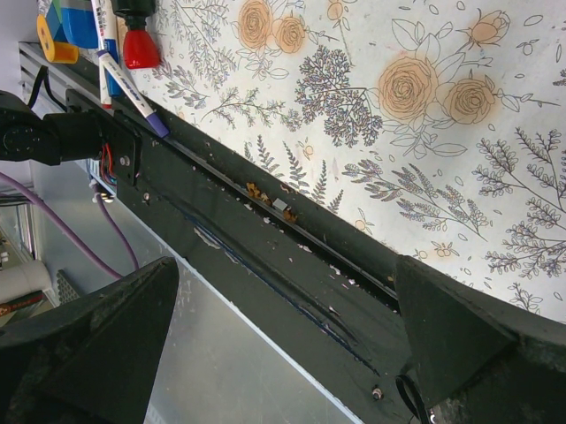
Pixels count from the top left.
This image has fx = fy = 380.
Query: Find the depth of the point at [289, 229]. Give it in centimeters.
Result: About 35.6 centimeters.
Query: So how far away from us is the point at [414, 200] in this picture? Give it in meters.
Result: About 0.263 meters.
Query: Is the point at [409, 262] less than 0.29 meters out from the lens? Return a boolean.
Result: True
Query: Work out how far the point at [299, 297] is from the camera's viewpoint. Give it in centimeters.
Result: About 35.6 centimeters.
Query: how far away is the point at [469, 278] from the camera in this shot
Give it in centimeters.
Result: About 24.9 centimeters.
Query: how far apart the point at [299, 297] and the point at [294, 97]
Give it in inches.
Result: About 7.0 inches.
